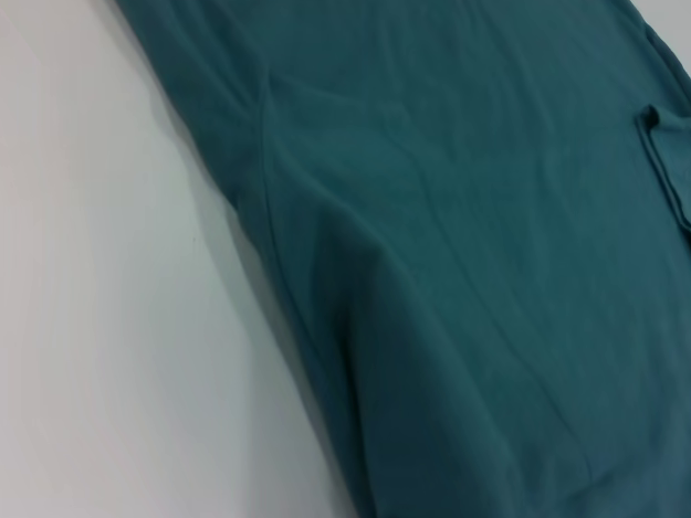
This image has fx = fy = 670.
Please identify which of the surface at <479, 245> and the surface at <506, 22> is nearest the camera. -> The surface at <479, 245>
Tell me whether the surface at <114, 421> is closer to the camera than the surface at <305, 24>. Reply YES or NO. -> YES
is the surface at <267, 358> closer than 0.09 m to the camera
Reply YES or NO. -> NO
